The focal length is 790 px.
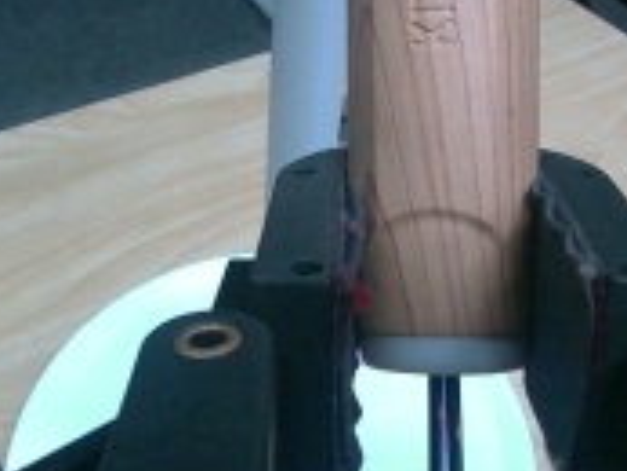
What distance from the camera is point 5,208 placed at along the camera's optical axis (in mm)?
415

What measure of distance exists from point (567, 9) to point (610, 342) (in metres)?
0.569

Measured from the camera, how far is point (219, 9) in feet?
5.235

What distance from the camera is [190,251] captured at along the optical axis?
40.2 centimetres

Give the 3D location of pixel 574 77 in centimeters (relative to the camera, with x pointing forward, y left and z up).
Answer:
(52.8, -18.0, 10.9)

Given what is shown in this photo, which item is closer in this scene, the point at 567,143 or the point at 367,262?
the point at 367,262

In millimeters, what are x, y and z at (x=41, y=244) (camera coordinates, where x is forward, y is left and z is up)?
(400, 134, -4)

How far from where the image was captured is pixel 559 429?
8.5 cm

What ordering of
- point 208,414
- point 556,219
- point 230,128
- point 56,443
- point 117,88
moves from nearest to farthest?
point 208,414 < point 556,219 < point 56,443 < point 230,128 < point 117,88

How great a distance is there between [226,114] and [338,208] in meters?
0.394

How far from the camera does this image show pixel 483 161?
94 mm

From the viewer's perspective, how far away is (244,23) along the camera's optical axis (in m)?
1.567

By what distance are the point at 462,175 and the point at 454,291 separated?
14 millimetres

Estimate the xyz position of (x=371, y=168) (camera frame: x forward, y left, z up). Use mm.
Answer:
(97, -7, 8)

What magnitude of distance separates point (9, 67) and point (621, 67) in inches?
46.42

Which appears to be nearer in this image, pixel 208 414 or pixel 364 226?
pixel 208 414

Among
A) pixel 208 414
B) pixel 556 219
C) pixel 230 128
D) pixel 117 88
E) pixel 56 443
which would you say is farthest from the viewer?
pixel 117 88

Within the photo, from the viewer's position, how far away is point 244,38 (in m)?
1.534

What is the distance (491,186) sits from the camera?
0.094m

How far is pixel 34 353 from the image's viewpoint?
35.8cm

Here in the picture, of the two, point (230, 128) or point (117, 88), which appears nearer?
point (230, 128)

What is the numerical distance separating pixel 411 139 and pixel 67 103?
1.357 meters

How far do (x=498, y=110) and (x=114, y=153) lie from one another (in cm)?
37.9
